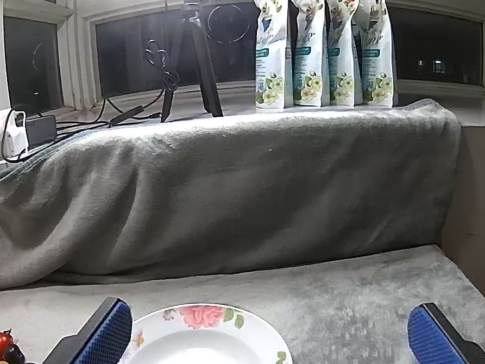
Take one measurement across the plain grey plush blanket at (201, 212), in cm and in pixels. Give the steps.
Real size ≈ 20.1 cm
Opposite edges: (193, 120), (207, 274)
Size in pixels = √((207 − 193)² + (274 − 120)²) = 155 px
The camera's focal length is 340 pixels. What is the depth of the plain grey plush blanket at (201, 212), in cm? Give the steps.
Distance from the camera = focal length × real size / size in pixels = 340 × 20.1 / 155 = 44.1 cm
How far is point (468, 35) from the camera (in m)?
1.064
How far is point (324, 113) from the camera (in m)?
0.407
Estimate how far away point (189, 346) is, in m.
0.309
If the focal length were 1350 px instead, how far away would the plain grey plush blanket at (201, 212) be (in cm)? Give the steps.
Distance from the camera = focal length × real size / size in pixels = 1350 × 20.1 / 155 = 175.1 cm
